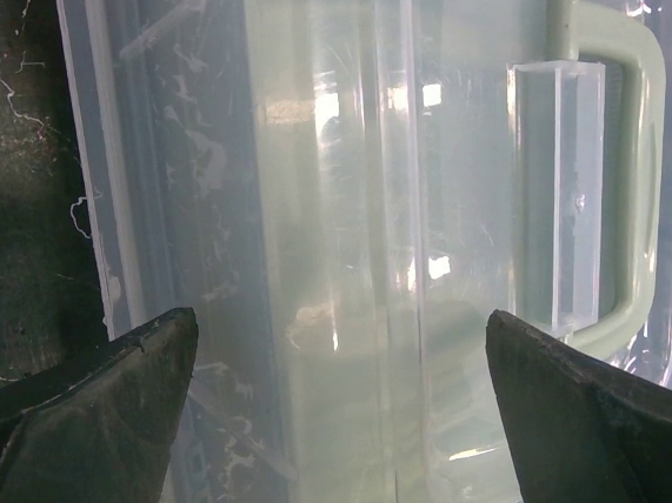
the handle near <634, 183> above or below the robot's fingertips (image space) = Above.
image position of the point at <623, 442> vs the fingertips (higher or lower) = Lower.
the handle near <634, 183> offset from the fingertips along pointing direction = 47 mm.
